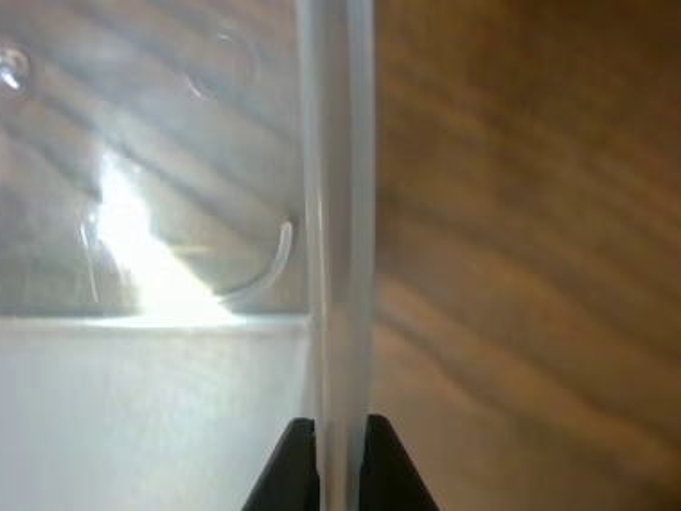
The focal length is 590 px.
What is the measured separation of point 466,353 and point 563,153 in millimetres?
67

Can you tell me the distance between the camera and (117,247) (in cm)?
17.6

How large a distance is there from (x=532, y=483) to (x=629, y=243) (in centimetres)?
9.1

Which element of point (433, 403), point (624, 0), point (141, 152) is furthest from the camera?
point (433, 403)

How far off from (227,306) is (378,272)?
0.048 meters

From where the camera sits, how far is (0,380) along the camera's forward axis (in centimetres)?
19.7

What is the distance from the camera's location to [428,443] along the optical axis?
19.9cm

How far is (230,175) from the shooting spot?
0.165 m

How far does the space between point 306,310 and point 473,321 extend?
0.168 feet

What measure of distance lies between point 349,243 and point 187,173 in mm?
51

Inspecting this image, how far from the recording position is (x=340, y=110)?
156mm

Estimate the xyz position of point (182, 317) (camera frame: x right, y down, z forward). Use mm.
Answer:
(-50, 20, 184)

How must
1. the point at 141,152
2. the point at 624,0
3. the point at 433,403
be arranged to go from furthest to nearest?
the point at 433,403
the point at 141,152
the point at 624,0

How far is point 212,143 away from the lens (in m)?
0.162

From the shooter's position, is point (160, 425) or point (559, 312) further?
point (160, 425)

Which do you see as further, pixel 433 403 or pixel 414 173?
pixel 433 403

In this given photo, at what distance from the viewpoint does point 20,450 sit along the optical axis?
20.8 cm

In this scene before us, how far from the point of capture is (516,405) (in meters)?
0.191

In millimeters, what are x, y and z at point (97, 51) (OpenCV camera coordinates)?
(-65, -55, 153)

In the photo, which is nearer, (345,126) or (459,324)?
(345,126)

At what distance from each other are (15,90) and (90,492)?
14.2 centimetres

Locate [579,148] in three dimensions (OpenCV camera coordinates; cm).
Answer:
(6.4, -2.9, 15.6)

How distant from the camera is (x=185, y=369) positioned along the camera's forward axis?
189 millimetres
